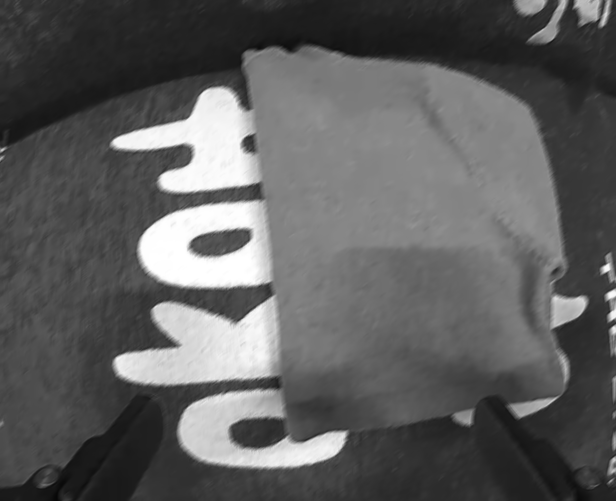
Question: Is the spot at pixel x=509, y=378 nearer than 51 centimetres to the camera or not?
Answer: Yes.

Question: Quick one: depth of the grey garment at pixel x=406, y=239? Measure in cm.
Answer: ~23.0 centimetres.

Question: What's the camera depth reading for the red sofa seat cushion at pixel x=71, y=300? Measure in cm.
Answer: ~25.8 centimetres.

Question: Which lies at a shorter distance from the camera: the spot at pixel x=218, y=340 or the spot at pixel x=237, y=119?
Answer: The spot at pixel x=218, y=340.

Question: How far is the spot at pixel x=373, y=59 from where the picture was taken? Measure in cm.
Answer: ~30.7 centimetres.

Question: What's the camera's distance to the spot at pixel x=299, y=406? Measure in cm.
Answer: ~21.9 centimetres.

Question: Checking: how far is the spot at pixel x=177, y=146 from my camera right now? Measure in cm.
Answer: ~29.0 centimetres.

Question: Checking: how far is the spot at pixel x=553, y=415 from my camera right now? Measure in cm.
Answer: ~25.4 centimetres.

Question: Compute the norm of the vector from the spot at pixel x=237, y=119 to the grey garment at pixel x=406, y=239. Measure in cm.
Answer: ~17.2 centimetres.

